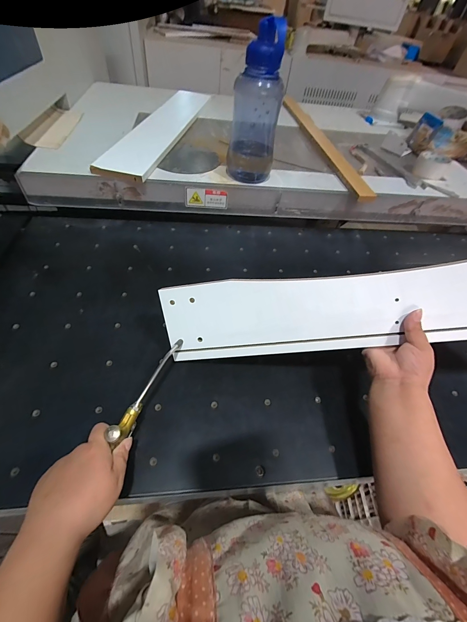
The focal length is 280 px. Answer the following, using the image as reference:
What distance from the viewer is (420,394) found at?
1.126 ft

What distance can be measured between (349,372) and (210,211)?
488mm

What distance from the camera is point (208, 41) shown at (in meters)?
1.950

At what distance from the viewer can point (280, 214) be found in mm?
706

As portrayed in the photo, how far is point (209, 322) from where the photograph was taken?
0.428m

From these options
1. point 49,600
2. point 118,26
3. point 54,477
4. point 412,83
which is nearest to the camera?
point 49,600

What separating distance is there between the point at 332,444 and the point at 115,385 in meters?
0.340

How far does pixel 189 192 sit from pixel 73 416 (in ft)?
1.663

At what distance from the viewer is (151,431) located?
1.273ft

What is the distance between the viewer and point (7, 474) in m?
0.344

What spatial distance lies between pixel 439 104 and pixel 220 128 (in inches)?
28.12

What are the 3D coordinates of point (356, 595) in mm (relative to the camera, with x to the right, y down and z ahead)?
(81, 188, 183)

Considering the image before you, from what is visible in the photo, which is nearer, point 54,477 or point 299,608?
point 299,608

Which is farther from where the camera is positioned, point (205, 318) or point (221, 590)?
point (205, 318)

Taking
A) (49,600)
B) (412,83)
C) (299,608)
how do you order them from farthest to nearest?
(412,83) → (49,600) → (299,608)

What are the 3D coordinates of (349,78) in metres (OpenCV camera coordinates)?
(0.810, -1.630, 1.935)

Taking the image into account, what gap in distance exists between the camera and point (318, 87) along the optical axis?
2.037 metres

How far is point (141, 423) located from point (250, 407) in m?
0.161

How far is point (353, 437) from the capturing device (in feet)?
1.378

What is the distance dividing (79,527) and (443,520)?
35.2cm

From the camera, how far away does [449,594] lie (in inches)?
7.37

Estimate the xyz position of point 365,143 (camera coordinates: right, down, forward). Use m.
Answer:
(0.417, -0.530, 0.874)

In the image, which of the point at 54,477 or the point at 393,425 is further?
the point at 393,425
